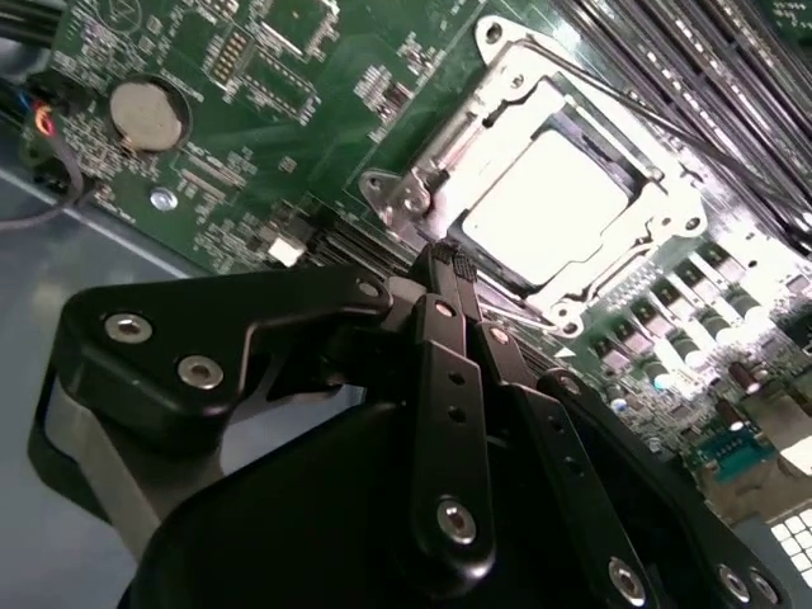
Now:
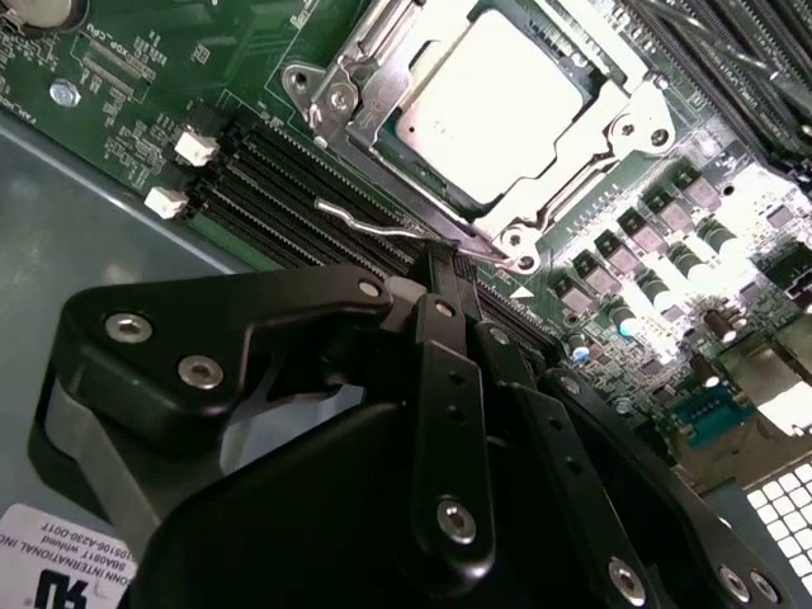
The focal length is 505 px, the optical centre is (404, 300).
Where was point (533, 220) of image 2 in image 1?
[579, 294]
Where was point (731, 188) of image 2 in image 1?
[755, 262]
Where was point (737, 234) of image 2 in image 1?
[760, 301]
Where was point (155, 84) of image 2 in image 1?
[245, 189]
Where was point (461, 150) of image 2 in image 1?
[519, 241]
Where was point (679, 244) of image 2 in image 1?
[707, 308]
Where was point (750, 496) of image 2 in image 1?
[774, 529]
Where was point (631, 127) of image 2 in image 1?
[668, 219]
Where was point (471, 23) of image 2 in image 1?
[532, 141]
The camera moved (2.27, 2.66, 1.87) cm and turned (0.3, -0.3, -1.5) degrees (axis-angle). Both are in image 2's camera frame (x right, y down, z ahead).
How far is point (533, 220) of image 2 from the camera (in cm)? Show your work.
Same point in image 1: (579, 294)
Lens distortion: small
Without the rotation = (579, 294) rotated by (-0.3, 0.3, 1.5) degrees = (582, 301)
Shift in y = 301 - 220 = 81 px
Pixels from centre = 301 - 300 = 1 px
Depth = (focal length × move down - pixels from centre × move ahead) / shift = (505 × 2.66 - 1 × 1.87) / 81 = (1343.3 - 1.87) / 81 = 1341.43 / 81 = 16.6 cm
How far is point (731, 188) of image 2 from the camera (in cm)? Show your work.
Same point in image 1: (755, 262)
Lens distortion: small
Without the rotation = (755, 262) rotated by (-0.3, 0.3, 1.5) degrees = (760, 274)
Shift in y = 274 - 188 = 86 px
Pixels from centre = 274 - 300 = -26 px
Depth = (focal length × move down - pixels from centre × move ahead) / shift = (505 × 2.66 - (-26) × 1.87) / 86 = (1343.3 - (-48.62)) / 86 = 1391.92 / 86 = 16.2 cm
